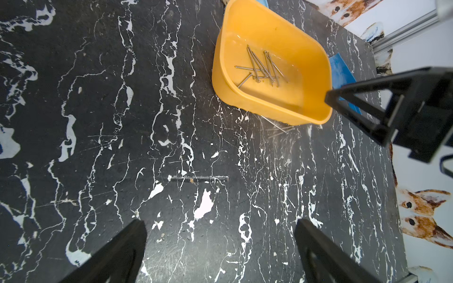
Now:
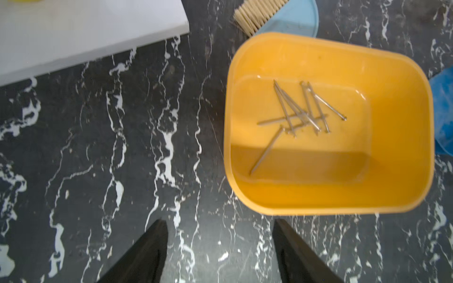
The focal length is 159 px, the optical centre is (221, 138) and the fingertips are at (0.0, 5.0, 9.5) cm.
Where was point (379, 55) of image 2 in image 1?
[305, 35]
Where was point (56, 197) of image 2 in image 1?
[68, 91]
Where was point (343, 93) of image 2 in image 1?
[287, 67]
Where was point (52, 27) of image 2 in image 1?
out of view
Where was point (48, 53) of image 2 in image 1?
out of view
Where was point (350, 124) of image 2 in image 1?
[291, 86]
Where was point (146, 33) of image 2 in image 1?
out of view
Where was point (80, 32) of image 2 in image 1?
out of view
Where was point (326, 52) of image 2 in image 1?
[279, 24]
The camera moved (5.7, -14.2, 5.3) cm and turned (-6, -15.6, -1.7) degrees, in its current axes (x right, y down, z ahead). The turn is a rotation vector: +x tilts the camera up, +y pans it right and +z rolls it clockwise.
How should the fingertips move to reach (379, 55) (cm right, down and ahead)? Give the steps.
Match in image 1: (305, 35)
Lens distortion: small, but non-square pixels can throw off triangulation
Depth by eye ~ 18.2 cm
Right of the camera ~ 18.3 cm
Down from the camera ~ -8.9 cm
Offset = (right, down, depth) - fingertips = (18.3, -8.9, 18.2) - (0.0, 5.0, 9.5) = (18.3, -13.9, 8.7) cm
Between the fingers? no
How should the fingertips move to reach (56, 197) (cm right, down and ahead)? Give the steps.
Match in image 1: (68, 91)
Lens distortion: small
With the camera's turn undone = (68, 91) rotated by (6, 15.6, 1.7) degrees = (133, 80)
Disparity in y = 80 - 197 = -117 px
Pixels from centre = 80 - 138 = -58 px
Depth = (focal length * move down - pixels from centre * move ahead) / disparity = (159 * (-14.2) - (-58) * 5.3) / (-117) = (-2257.8 - (-307.4)) / (-117) = -1950.4 / (-117) = 16.7 cm
Right of the camera ~ -17.5 cm
Down from the camera ~ 5.9 cm
Offset = (right, down, depth) - fingertips = (-17.5, 5.9, 16.7) - (0.0, 5.0, 9.5) = (-17.5, 0.9, 7.2) cm
Between the fingers? no
